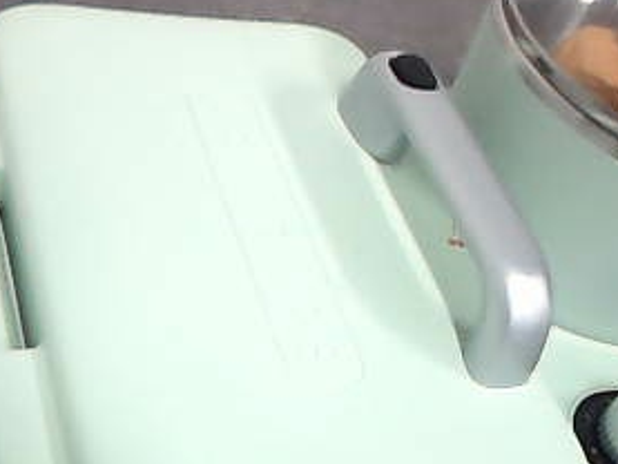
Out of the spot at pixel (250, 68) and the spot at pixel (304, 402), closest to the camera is the spot at pixel (304, 402).
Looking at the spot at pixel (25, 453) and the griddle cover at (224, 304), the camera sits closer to the spot at pixel (25, 453).
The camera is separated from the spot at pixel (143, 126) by 0.376 metres.
